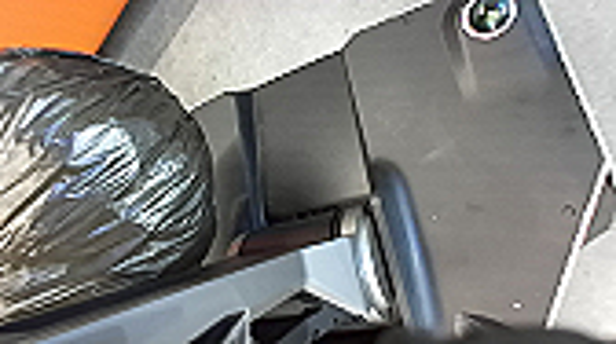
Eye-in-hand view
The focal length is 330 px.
Which of these two is further from the camera: the spot at pixel (38, 155), the pale floor near (269, 42)? Answer in a sentence. Ranking the spot at pixel (38, 155) and the pale floor near (269, 42) by depth, the farther comes out as the pale floor near (269, 42).
Need the farther of the spot at pixel (368, 247) and the spot at pixel (276, 221) from the camera. Answer in a sentence. Given the spot at pixel (368, 247) and the spot at pixel (276, 221), the farther one from the lens is the spot at pixel (276, 221).
